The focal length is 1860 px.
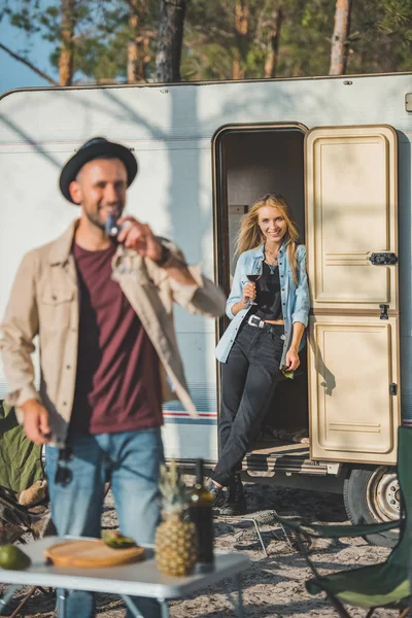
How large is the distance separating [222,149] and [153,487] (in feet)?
17.1

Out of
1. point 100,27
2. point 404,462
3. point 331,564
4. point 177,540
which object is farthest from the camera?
point 100,27

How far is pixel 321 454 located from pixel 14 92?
9.54 feet

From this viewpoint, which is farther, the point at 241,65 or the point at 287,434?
the point at 241,65

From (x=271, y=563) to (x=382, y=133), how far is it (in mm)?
2438

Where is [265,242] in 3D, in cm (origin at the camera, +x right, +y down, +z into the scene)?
(36, -40, 1118)

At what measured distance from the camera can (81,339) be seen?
20.1 ft

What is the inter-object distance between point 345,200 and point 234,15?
28.1m

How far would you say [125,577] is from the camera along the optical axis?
5.40 meters

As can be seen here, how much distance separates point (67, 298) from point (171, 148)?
16.4 ft

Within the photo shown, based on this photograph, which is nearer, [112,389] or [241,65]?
[112,389]

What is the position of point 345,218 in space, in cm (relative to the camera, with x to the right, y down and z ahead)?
(78, -51, 1045)

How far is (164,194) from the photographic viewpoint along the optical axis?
36.4 feet

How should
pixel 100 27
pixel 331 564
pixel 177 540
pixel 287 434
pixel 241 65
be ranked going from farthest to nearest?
pixel 241 65, pixel 100 27, pixel 287 434, pixel 331 564, pixel 177 540

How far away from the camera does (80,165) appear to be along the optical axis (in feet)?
20.6

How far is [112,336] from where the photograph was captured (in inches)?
241

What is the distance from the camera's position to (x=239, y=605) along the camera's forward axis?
588cm

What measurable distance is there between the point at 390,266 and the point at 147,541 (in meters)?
4.51

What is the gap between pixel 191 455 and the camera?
1112 centimetres

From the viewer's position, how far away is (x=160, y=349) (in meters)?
6.12

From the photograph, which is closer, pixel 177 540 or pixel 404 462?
pixel 177 540

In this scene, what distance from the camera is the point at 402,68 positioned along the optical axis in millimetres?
36557

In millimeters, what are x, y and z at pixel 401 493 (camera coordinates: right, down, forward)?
(797, 755, 7613)
